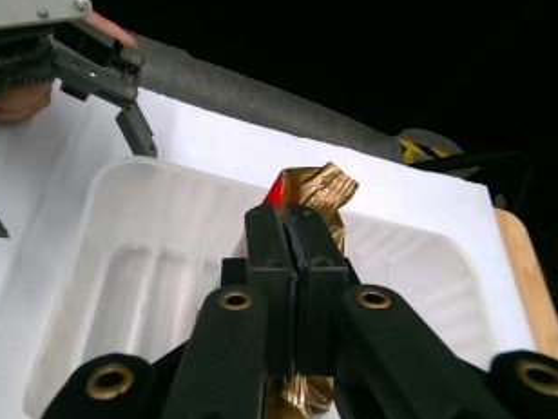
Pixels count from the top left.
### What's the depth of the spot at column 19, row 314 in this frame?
22.8 cm

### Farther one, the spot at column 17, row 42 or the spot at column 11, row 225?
the spot at column 11, row 225

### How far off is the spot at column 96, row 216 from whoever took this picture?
20.0 cm

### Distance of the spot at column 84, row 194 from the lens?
28.0 cm

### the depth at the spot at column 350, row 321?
6.8 cm

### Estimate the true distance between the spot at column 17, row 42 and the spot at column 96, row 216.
10.0 cm

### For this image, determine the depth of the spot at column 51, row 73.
21.3 cm

